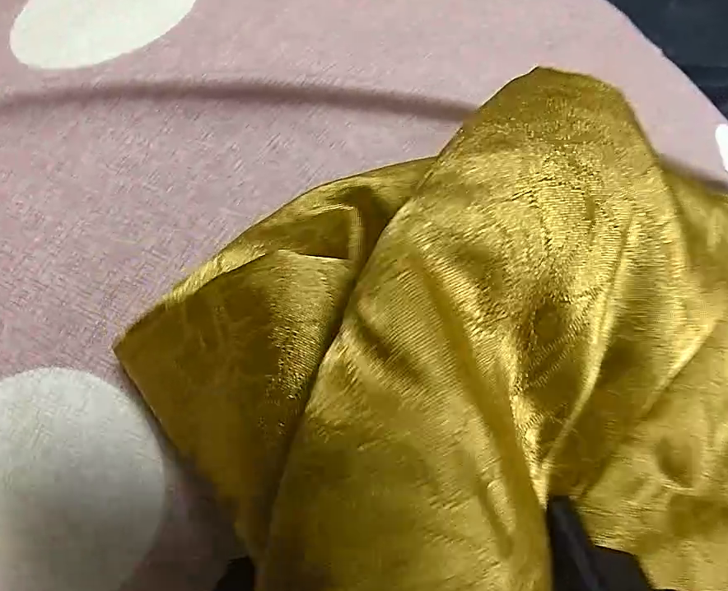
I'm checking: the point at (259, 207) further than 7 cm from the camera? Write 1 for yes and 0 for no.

1

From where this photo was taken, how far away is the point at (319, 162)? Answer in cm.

That's 15.5 cm.

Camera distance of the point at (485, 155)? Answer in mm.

109 mm, roughly.

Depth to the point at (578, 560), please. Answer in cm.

Estimated at 7.8 cm.

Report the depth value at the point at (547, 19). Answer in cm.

About 21.8 cm from the camera.

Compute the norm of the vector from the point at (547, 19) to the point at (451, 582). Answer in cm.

25.1 cm or so.

